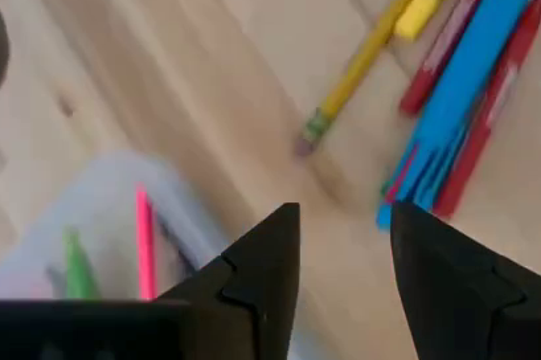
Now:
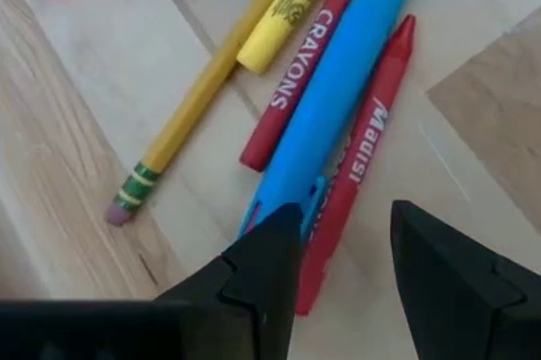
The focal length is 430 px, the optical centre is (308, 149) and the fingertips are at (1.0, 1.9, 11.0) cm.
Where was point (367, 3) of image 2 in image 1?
out of view
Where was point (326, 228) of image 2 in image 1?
[466, 160]
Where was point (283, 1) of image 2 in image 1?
out of view
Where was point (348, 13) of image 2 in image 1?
out of view
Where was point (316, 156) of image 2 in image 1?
[462, 108]
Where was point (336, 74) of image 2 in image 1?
[479, 45]
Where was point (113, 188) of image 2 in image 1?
[296, 128]
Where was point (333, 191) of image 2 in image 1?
[472, 133]
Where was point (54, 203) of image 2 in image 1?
[249, 139]
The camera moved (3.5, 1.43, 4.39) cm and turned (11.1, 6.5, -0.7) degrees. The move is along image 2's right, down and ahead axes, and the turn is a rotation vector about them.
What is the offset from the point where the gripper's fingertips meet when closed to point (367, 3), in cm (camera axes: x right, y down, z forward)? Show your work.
In image 1: out of view, so can't triangulate
Estimated depth ≈ 11.7 cm
Right of the camera = (x − centre x) × depth / focal length = (367 − 308) × 11.7 / 430 = 1.6 cm
Down from the camera = (y − centre y) × depth / focal length = (3 − 149) × 11.7 / 430 = -4.0 cm
From the fingertips = (right, down, depth) − fingertips = (1.6, -4.0, 11.7) − (1.0, 1.9, 11.0) = (0.6, -5.9, 0.7) cm
Between the fingers? no
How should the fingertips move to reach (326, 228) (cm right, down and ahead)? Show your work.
In image 1: (466, 160)
Lens distortion: small
With the camera's turn undone = (466, 160) rotated by (-11.1, -6.5, 0.7) degrees = (415, 245)
Shift in x = 415 − 326 = 89 px
Pixels from centre = 415 − 308 = 107 px
Depth = (focal length × move right − pixels from centre × move ahead) / shift = (430 × 3.5 − 107 × 4.39) / 89 = (1505 − 469.73) / 89 = 1035.27 / 89 = 11.6 cm
Right of the camera = (x − centre x) × depth / focal length = (326 − 308) × 11.6 / 430 = 0.5 cm
Down from the camera = (y − centre y) × depth / focal length = (228 − 149) × 11.6 / 430 = 2.1 cm
From the fingertips = (right, down, depth) − fingertips = (0.5, 2.1, 11.6) − (1.0, 1.9, 11.0) = (-0.5, 0.2, 0.6) cm
Between the fingers? maybe
